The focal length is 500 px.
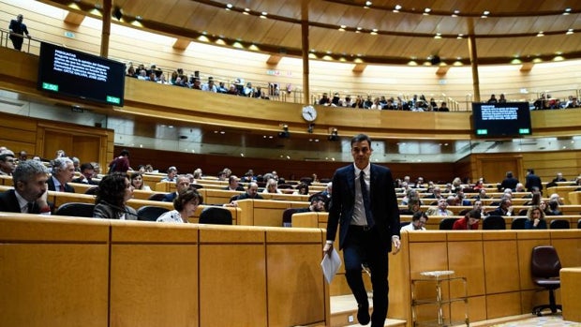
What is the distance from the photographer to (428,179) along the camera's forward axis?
19.5m

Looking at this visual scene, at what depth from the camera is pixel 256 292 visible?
2.98 metres

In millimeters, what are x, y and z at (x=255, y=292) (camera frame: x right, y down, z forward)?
(-209, 770, 2975)

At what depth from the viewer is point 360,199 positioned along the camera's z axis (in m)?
3.08

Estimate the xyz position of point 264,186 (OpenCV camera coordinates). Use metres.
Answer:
(-0.61, 0.55, 11.80)

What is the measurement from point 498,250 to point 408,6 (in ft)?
38.9

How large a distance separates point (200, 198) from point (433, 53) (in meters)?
17.0

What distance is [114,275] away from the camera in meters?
2.28

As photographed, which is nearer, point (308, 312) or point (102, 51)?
point (308, 312)

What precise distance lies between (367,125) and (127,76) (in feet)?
25.4

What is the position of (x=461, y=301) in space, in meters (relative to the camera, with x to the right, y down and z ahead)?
(1.69, 1.36, 4.94)

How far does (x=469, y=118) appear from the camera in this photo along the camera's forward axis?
17031mm

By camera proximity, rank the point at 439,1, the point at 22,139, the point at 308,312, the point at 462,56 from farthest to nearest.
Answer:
the point at 462,56 > the point at 439,1 > the point at 22,139 > the point at 308,312

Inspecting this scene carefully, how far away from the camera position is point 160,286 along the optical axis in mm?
2455

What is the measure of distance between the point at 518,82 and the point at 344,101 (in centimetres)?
771

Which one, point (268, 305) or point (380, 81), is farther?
point (380, 81)

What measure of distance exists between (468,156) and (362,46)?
557 cm

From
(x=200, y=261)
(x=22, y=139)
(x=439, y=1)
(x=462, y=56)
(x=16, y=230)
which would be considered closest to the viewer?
(x=16, y=230)

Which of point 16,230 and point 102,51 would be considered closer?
point 16,230

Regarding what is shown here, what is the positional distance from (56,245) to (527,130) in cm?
1709

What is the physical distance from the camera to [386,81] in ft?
65.8

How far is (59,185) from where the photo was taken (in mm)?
4754

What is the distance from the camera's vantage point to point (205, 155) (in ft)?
54.9
